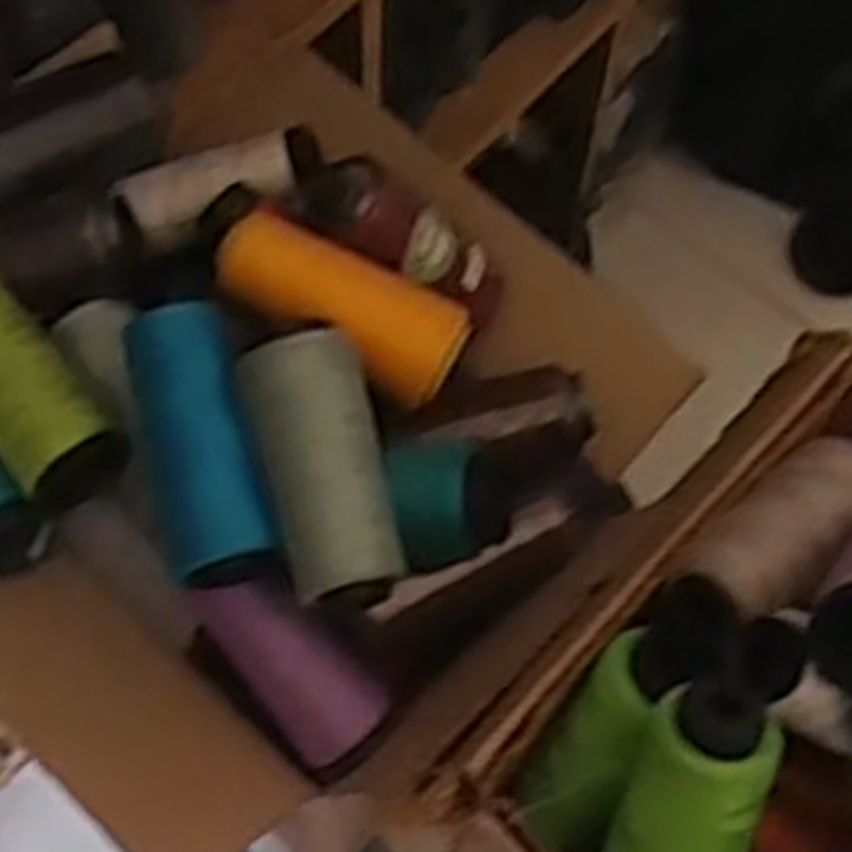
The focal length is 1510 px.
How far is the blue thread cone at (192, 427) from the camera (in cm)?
61.2
